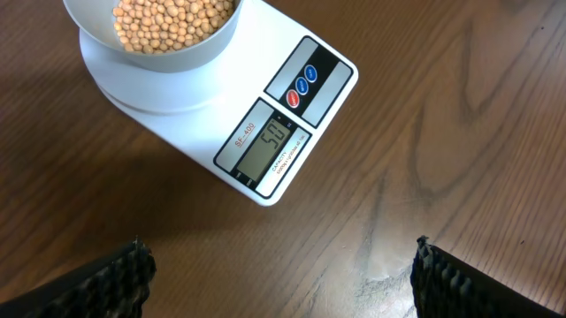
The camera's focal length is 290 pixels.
1. Any idea how wide the display is? Measure in centimeters.
1.9 cm
2. Can u tell how long the display is
(A) 1.9 cm (B) 5.1 cm (C) 3.1 cm (D) 1.2 cm
B
3. How far is the scale from me, looking through this camera?
(A) 36.0 cm (B) 23.6 cm
B
